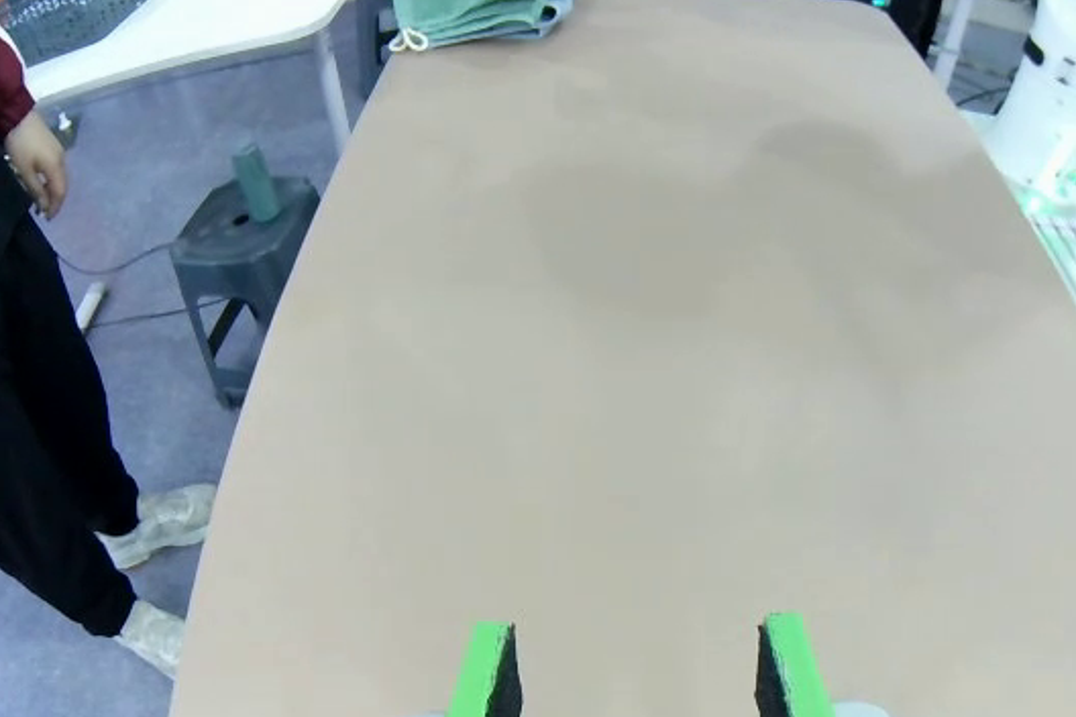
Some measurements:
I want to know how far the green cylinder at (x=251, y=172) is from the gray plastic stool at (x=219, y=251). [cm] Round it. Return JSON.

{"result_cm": 16}

